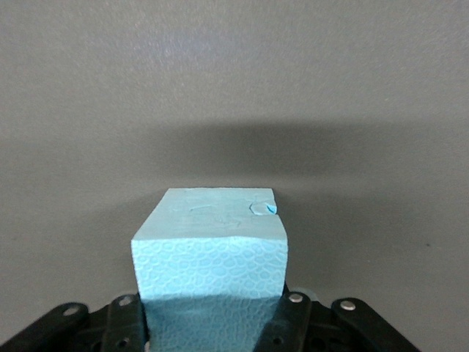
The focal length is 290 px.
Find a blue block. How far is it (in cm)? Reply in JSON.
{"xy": [210, 247], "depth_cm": 10.4}
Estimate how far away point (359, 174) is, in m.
0.16
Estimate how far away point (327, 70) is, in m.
0.15
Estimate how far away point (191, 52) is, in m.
0.14
